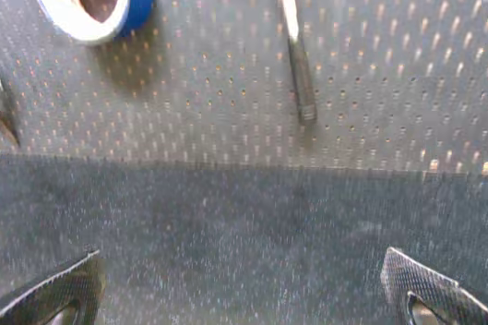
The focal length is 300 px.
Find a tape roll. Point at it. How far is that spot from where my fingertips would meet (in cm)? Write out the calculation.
Where the fingertips would meet: pixel (247, 251), depth ≈ 9.8 cm
Tape roll: pixel (99, 17), depth ≈ 31.6 cm
Forward = object depth - fingertip depth = 31.6 - 9.8 = 21.8 cm
Right of the fingertips ≈ -15.5 cm
Down from the fingertips ≈ -18.2 cm
Total distance = √(forward² + right² + down²) = √(21.8² + (-15.5)² + (-18.2)²) = 32.4 cm
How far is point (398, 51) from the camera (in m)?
0.282
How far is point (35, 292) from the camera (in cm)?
6.9
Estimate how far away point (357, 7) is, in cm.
26.9
